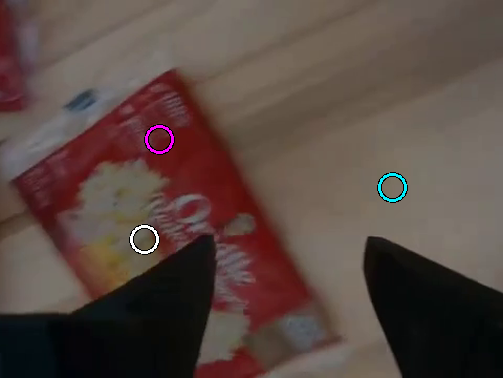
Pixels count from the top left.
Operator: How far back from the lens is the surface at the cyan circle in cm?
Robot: 17.0 centimeters, roughly.
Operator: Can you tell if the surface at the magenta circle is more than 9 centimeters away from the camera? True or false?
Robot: true
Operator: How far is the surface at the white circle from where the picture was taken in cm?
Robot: I'd estimate 17.9 centimeters.
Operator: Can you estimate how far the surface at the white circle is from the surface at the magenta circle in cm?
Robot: They're about 5.3 centimeters apart.
